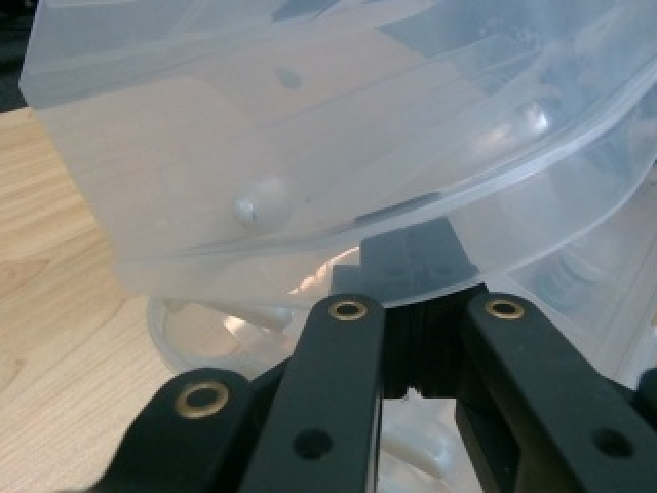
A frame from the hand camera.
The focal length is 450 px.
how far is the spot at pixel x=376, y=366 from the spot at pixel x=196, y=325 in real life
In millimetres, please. ~254 millimetres
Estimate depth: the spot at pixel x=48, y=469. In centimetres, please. ~24.3 centimetres
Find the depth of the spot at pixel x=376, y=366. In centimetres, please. ~6.4 centimetres
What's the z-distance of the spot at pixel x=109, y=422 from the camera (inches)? ~10.3 inches
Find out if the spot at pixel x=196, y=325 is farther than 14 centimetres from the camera Yes
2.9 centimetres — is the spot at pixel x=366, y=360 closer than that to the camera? No
